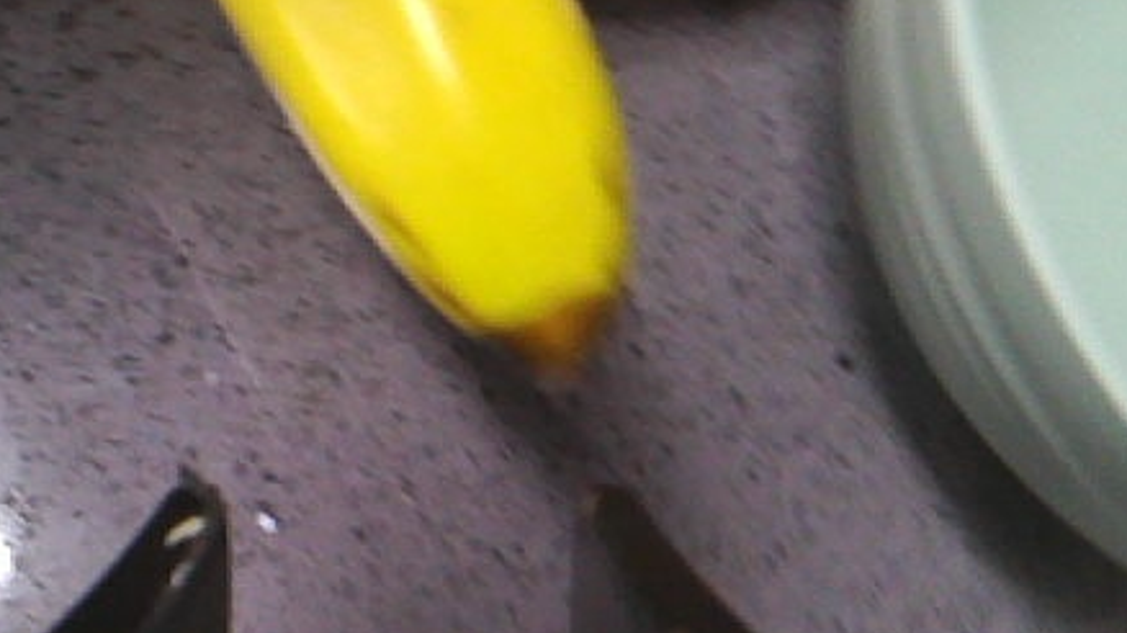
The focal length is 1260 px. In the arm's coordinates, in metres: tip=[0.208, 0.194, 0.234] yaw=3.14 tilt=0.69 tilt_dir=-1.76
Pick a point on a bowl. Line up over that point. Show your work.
Bowl: pixel (1071, 106)
Spot straight below the gripper: (324, 609)
Gap right in the picture ≈ 0.156 m
Gap up in the picture ≈ 0.096 m
Picture right, in the arm's axes = (cos(yaw), sin(yaw)) = (cos(3.14), sin(3.14)) = (-1.000, 0.002)
Picture up, in the arm's axes = (-sin(yaw), cos(yaw)) = (-0.002, -1.000)
Move = gap right × picture right + gap up × picture up = 0.156 × (-1.000, 0.002) + 0.096 × (-0.002, -1.000) = (-0.156, -0.096) m
New position = tip + move = (0.208, 0.194) + (-0.156, -0.096) = (0.052, 0.098) m
Distance to move = √((-0.156)² + (-0.096)²) = 0.183 m
Lined up to begin with (within 0.02 m)? 0.183 ≥ 0.02, so no
